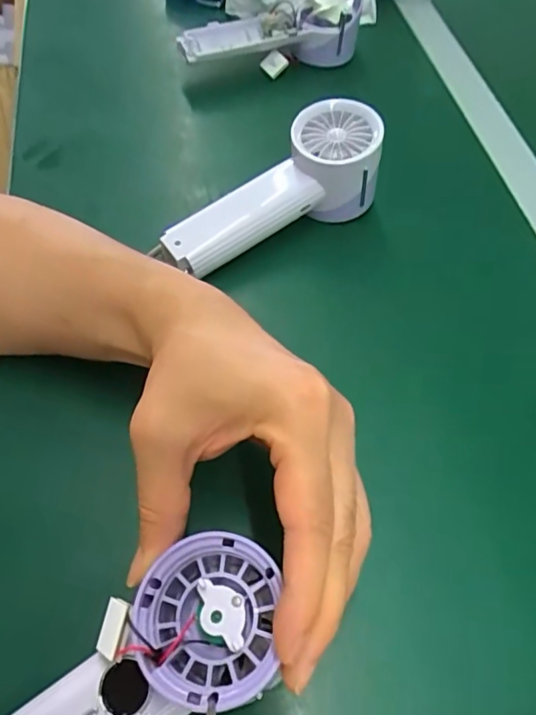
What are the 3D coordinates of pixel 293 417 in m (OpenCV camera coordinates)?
(0.009, 0.023, 0.198)

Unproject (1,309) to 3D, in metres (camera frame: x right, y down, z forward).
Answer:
(-0.144, -0.026, 0.285)

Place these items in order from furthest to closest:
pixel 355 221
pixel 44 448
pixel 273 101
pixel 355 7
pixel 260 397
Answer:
1. pixel 273 101
2. pixel 355 7
3. pixel 355 221
4. pixel 44 448
5. pixel 260 397

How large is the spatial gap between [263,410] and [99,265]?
126 mm

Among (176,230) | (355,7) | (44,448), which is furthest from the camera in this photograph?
(355,7)

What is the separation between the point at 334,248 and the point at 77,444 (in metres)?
0.237

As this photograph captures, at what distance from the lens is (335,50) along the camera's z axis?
49.0 cm

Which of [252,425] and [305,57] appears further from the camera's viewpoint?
[305,57]

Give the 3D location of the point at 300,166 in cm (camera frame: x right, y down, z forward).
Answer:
(2.3, -13.7, 37.6)

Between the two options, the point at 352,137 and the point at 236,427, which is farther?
the point at 352,137

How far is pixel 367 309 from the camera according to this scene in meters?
0.422

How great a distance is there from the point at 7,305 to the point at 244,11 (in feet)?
1.398

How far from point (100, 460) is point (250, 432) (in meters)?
0.150

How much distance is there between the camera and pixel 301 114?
373 mm

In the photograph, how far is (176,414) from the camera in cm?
21.4

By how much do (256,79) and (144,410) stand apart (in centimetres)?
41.4

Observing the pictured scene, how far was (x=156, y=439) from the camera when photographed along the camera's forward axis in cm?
21.4

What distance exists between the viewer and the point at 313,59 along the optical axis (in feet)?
1.672

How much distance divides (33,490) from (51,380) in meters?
0.067

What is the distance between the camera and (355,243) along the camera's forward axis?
1.330 ft

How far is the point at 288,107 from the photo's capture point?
0.506m

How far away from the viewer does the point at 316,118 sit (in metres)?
0.371

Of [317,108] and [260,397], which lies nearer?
[260,397]
